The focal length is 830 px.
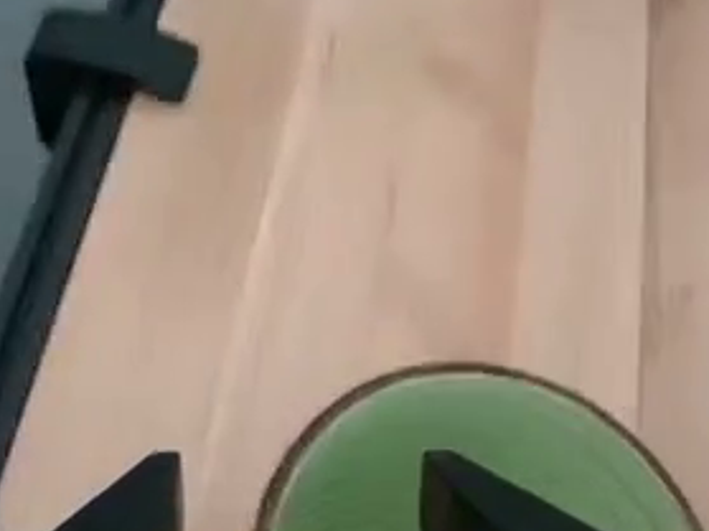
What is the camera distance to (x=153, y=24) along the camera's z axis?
0.325 metres

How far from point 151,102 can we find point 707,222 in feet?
0.705

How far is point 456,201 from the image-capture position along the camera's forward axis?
1.033 ft

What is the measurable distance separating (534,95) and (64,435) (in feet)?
0.737

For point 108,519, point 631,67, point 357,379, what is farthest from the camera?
point 631,67

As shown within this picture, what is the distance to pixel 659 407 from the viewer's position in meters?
0.292

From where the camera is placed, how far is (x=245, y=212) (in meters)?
0.293

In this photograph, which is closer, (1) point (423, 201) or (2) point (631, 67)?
(1) point (423, 201)

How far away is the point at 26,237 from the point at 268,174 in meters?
0.089

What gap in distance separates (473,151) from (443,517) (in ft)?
0.801

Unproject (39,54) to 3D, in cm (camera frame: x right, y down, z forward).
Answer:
(-11.8, -7.9, 30.2)

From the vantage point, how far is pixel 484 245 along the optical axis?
1.011 ft

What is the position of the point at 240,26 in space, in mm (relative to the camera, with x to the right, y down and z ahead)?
(-47, -95, 333)

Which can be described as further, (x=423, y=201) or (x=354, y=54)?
(x=354, y=54)

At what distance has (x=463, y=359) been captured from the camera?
0.933 feet

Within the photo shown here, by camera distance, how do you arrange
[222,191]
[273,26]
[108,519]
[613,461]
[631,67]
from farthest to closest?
[631,67], [273,26], [222,191], [613,461], [108,519]

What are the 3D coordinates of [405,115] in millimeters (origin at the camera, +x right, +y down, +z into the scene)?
(18, -57, 329)

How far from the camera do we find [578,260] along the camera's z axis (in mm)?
314

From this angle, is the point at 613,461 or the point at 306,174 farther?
the point at 306,174

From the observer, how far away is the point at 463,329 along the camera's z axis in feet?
0.952

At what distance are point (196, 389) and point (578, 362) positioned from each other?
0.131 m

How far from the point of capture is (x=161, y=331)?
0.265m
